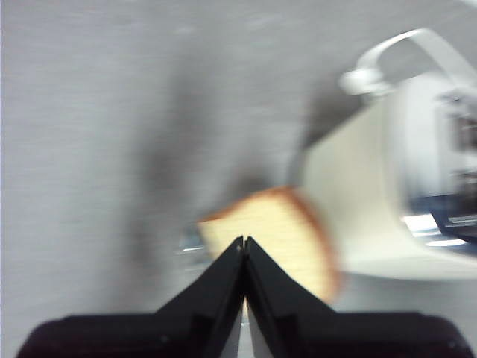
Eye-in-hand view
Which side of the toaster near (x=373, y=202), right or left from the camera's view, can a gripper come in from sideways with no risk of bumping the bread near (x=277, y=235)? Right.
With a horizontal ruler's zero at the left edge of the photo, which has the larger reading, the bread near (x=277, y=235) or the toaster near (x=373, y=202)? The toaster.
